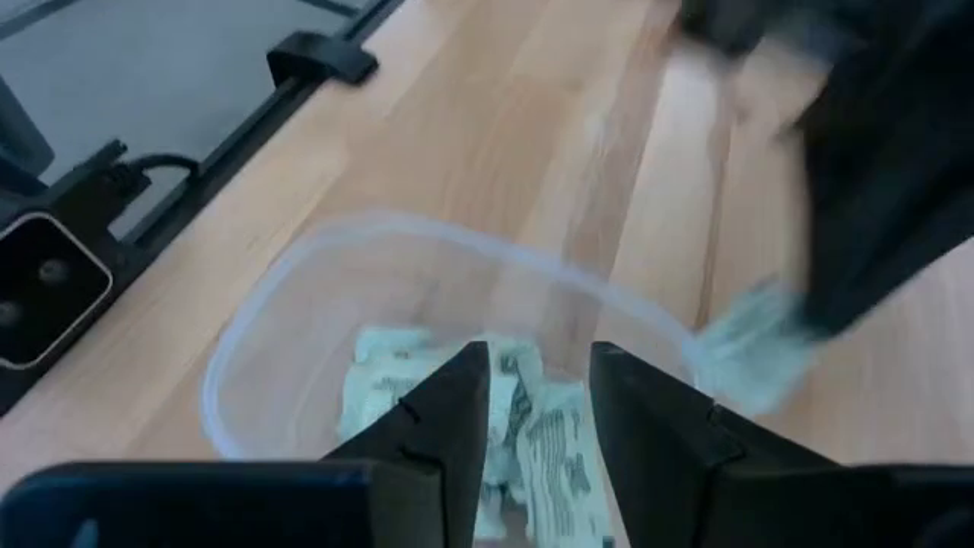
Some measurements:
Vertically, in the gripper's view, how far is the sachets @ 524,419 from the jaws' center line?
Down: 48 millimetres.

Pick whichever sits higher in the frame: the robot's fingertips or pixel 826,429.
The robot's fingertips.

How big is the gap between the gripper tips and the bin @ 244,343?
129 millimetres.

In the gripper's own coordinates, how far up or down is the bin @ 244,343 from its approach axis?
Down: 33 millimetres.

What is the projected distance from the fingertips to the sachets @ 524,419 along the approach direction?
44 millimetres.

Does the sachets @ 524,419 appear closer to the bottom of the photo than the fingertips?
Yes.

